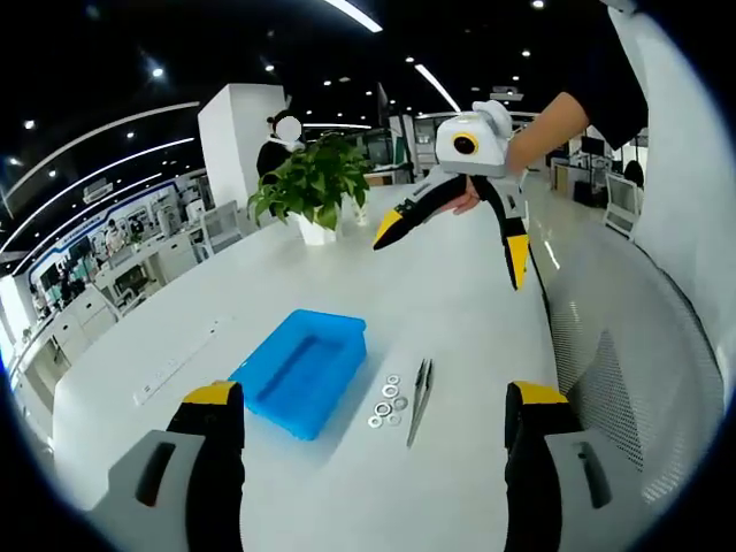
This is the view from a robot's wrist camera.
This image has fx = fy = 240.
Comparing the washers near (386, 406) and the point at (388, 442), the more distant object is the washers near (386, 406).
Comparing the point at (223, 175) and the point at (285, 334), the more distant object is the point at (223, 175).
Comparing the point at (215, 112) and the point at (451, 171), the more distant object is the point at (215, 112).
Comparing the point at (244, 158) and the point at (507, 216), the more distant object is the point at (244, 158).
The washers near (386, 406) and the point at (244, 158) are 337.6 centimetres apart.
The estimated distance from the point at (451, 171) to the point at (388, 442) is 30.2 centimetres.
